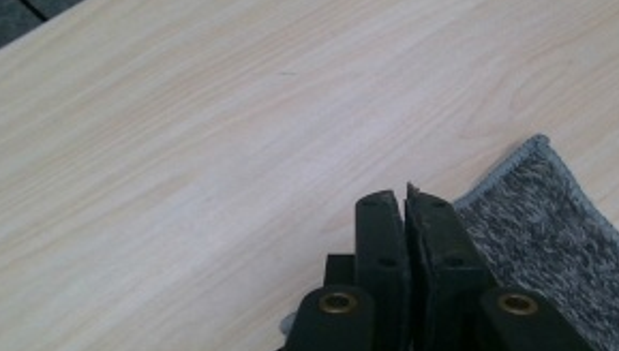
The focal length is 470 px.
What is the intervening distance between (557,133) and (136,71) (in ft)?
0.653

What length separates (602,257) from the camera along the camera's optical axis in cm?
16.8

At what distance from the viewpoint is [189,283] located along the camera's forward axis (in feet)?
0.658

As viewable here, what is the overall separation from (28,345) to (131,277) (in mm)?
51

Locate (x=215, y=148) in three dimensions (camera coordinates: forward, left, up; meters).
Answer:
(0.219, 0.042, 0.012)

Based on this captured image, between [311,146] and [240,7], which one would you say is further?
[240,7]

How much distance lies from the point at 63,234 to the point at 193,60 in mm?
99

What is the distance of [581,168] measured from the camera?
0.186 m

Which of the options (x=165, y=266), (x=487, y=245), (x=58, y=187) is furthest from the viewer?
(x=58, y=187)

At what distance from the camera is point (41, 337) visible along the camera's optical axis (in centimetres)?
20.5

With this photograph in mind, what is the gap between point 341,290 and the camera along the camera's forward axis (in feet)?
0.255

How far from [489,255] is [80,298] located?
0.571ft

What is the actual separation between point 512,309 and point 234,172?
0.159 metres

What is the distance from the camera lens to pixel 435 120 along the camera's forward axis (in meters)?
0.204

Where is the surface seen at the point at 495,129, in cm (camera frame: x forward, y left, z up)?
(19.8, -8.2, 2.0)

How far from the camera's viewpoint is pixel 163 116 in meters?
0.229

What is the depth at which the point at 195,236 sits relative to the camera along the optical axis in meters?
0.207

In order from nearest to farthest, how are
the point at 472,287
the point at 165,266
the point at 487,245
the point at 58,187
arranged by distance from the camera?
the point at 472,287
the point at 487,245
the point at 165,266
the point at 58,187

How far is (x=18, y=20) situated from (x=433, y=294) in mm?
1298

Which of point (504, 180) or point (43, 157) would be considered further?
point (43, 157)

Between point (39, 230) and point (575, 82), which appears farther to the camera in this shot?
point (39, 230)

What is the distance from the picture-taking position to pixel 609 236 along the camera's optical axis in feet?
0.561

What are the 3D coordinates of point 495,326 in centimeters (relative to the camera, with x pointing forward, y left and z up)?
(6.5, -2.8, -2.2)
